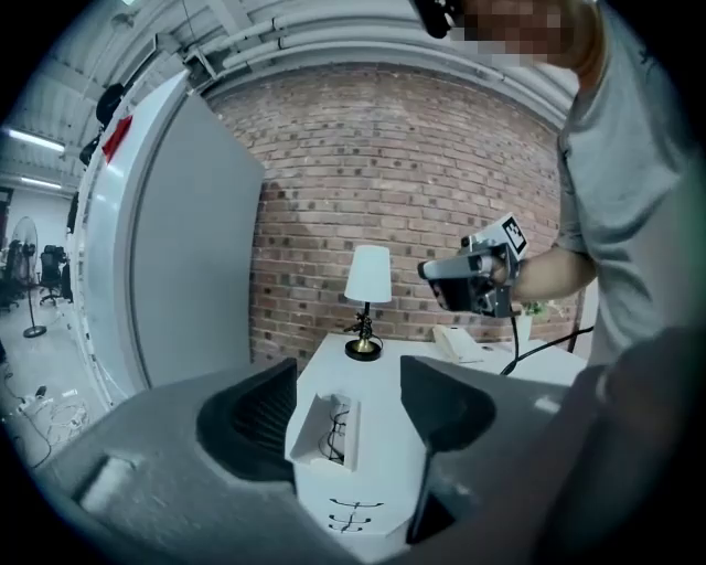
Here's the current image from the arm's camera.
The camera sees the point at (407, 353) at a depth of 0.586 m.
The distance from the case at (328, 425) to the point at (402, 184) is 0.878 m.
Measured from the camera, the farther of the case at (328, 425) and the point at (371, 221) is the point at (371, 221).
A string stretched from the point at (207, 337) to the point at (332, 224) would measure 0.655 m.
The point at (332, 224) has a depth from the camera of 0.712 m.
The point at (467, 255) and the point at (341, 268) are 0.560 m apart.
